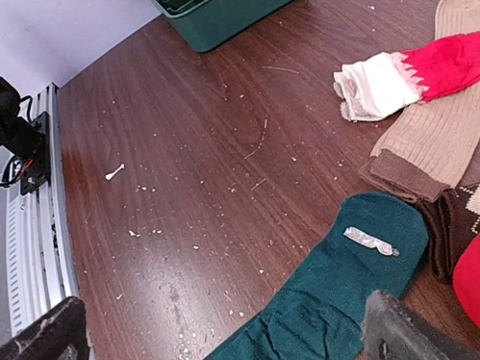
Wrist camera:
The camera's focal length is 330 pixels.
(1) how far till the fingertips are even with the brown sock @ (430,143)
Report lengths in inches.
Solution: Roughly 6.9 in.
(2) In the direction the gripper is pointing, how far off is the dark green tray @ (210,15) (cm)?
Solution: Roughly 41.4 cm.
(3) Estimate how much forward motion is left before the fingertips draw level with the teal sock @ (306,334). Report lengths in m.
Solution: Roughly 0.073 m.
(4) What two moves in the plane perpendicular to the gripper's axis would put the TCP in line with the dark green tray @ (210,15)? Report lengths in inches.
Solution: 0.7 in left, 3.1 in up.
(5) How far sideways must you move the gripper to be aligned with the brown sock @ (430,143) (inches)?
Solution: 7.5 in right.
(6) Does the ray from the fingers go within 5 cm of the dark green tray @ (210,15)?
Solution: No.
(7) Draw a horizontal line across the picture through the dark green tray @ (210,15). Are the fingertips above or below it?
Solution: Below.
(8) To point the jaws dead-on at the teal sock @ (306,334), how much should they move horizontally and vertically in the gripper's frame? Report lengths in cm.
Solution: 6.1 cm right, 12.5 cm down.
